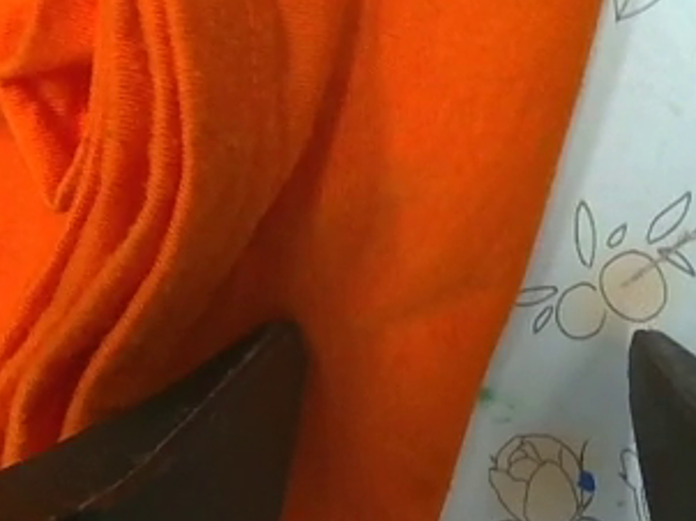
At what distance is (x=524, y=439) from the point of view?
6.23 inches

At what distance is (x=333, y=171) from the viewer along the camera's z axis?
14.5 cm

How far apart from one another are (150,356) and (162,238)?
0.02m

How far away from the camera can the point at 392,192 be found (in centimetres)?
14.4

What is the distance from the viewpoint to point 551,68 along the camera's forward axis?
0.14 meters

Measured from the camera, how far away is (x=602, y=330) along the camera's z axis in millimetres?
154

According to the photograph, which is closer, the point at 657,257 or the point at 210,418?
the point at 210,418

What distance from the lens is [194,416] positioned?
0.10m

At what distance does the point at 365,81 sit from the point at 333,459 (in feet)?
0.21

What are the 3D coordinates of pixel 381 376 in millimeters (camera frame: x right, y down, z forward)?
(6, 19, 151)

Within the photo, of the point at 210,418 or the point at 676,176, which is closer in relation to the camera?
the point at 210,418

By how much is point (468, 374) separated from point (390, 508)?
2.7 centimetres

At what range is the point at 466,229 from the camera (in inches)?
5.70

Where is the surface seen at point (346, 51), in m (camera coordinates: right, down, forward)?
(0.000, -0.033, 0.142)

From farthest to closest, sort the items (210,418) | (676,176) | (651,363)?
1. (676,176)
2. (651,363)
3. (210,418)

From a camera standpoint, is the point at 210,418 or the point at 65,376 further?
the point at 65,376

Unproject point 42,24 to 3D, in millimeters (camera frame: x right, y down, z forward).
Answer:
(-44, -35, 137)

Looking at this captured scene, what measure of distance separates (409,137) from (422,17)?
19mm

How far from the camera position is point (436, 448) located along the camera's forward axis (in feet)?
0.51

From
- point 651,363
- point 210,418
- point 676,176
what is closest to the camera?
point 210,418

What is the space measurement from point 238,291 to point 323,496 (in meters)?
0.04

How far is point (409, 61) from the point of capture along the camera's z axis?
0.14 metres

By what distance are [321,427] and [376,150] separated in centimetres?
4.7
